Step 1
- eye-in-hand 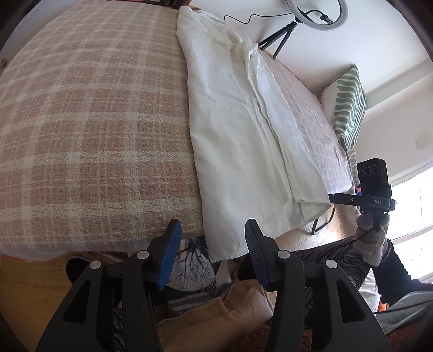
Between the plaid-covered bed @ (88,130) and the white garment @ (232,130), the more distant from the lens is the white garment.
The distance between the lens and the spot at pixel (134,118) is 5 in.
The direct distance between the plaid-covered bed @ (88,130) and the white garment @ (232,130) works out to 6 in.
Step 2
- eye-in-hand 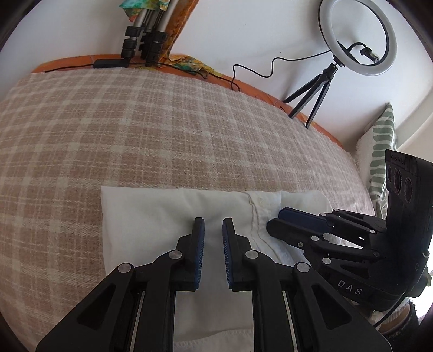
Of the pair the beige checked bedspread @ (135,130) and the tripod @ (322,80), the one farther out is the tripod.
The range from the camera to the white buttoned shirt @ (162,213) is 4 in.
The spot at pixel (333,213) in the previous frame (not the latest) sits 48 in from the camera.
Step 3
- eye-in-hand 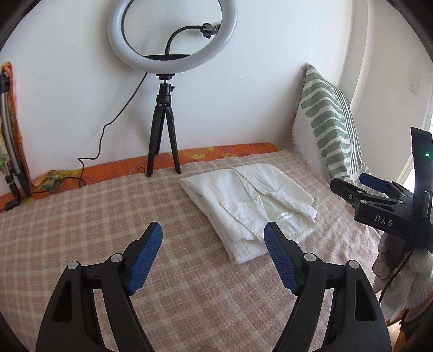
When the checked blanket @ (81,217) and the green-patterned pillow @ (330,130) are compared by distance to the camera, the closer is the checked blanket.
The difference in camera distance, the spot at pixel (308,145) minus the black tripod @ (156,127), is 10 in.
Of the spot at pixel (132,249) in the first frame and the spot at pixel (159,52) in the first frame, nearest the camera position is the spot at pixel (132,249) in the first frame.
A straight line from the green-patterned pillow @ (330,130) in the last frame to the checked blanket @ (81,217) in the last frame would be 32 in long.
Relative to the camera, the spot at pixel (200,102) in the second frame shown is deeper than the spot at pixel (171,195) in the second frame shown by 4 in.
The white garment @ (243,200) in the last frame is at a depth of 13 in.
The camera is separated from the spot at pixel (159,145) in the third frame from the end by 6 in.
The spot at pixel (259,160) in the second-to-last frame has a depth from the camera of 8 in.
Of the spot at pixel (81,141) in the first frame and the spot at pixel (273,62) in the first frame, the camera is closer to the spot at pixel (81,141) in the first frame.
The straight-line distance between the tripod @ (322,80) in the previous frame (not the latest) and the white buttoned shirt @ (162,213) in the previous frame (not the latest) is 18 in.
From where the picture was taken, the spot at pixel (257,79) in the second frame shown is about 14 in away.
